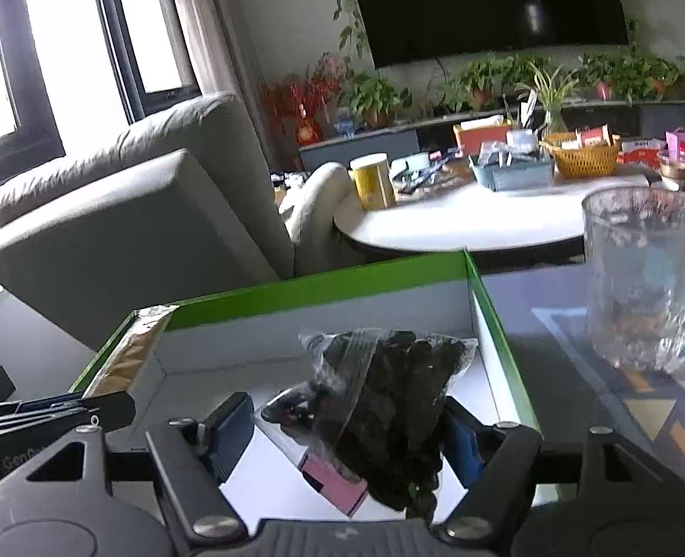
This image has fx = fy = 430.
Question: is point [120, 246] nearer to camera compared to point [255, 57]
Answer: Yes.

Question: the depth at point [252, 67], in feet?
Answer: 7.4 ft.

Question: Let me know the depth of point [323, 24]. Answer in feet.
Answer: 7.1 ft.

